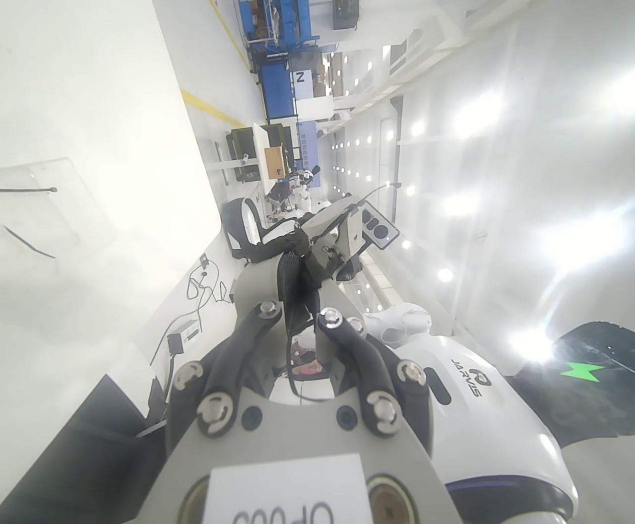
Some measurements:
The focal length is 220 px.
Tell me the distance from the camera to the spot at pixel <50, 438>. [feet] ~0.7 feet
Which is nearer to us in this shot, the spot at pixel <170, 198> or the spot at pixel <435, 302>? the spot at pixel <170, 198>
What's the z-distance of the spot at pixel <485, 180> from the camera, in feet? ~12.5 feet
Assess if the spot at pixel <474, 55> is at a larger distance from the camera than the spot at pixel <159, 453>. yes
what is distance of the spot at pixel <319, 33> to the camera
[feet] ~15.4 feet
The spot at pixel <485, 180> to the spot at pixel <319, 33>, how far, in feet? ~14.8 feet
